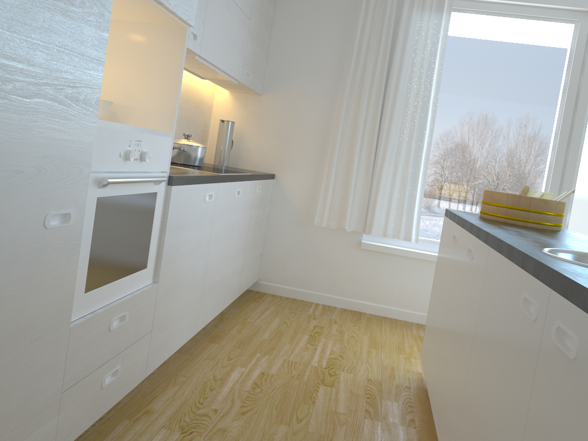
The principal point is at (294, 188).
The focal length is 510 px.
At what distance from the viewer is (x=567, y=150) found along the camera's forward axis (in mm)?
3770

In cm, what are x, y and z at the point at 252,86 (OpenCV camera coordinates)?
(-30, -75, 373)

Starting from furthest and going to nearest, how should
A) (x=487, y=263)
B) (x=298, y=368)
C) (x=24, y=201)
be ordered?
(x=298, y=368) → (x=487, y=263) → (x=24, y=201)

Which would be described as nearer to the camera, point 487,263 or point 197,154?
point 487,263

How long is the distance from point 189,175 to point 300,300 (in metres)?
2.08

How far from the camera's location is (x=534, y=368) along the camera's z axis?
42.2 inches

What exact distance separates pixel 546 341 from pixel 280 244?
10.1ft

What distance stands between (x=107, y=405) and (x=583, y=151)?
354cm

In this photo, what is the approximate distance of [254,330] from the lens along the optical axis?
3168mm

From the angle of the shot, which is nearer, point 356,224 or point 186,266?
point 186,266

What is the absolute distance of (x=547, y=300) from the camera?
3.49 ft

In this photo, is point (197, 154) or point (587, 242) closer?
point (587, 242)

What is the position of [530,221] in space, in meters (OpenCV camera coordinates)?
(1.09, 0.15, 2.34)

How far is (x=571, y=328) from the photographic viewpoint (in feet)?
3.02

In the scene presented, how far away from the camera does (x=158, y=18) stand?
1933 mm

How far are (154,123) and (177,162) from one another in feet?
3.64

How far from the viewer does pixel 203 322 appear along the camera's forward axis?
279 cm

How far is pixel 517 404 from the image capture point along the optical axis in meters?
1.15

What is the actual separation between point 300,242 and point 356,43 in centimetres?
159

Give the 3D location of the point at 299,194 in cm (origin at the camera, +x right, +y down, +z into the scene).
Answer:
(4, 5, 400)

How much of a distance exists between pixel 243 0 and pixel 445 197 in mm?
2067

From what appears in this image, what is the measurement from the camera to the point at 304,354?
2901 mm

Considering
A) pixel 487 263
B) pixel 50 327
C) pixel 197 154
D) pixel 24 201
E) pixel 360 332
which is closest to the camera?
pixel 24 201
